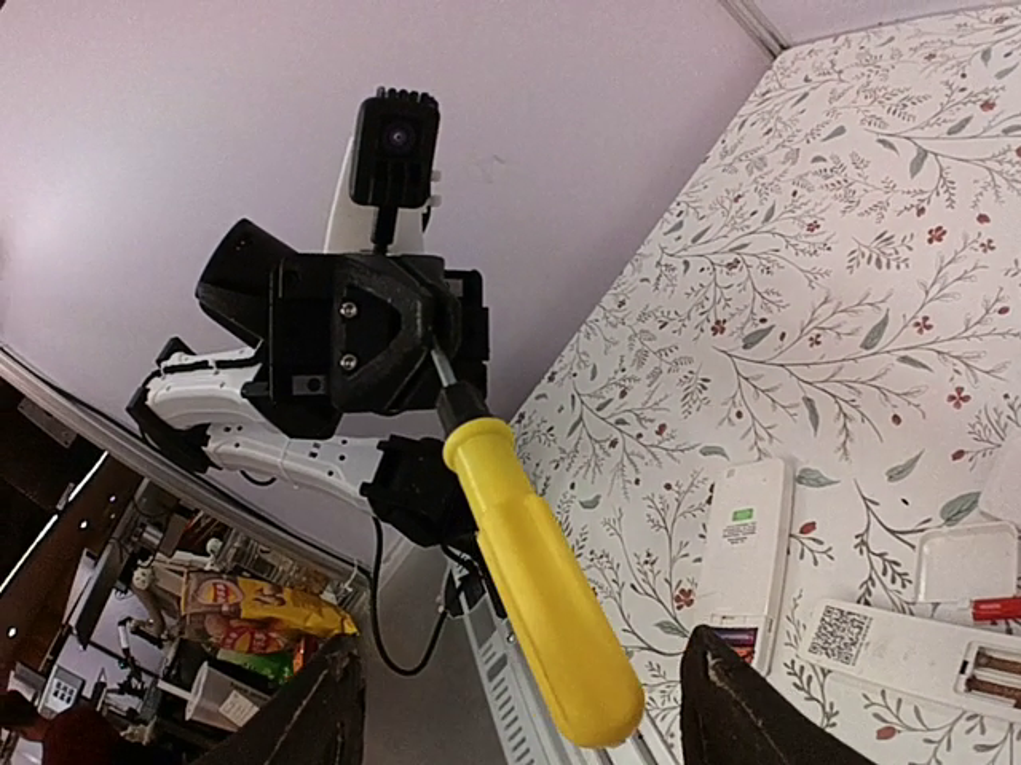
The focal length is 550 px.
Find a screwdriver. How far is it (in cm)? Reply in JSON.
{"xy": [591, 686], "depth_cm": 9.0}
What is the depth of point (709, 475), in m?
0.38
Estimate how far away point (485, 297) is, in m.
0.69
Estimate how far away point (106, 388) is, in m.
0.58
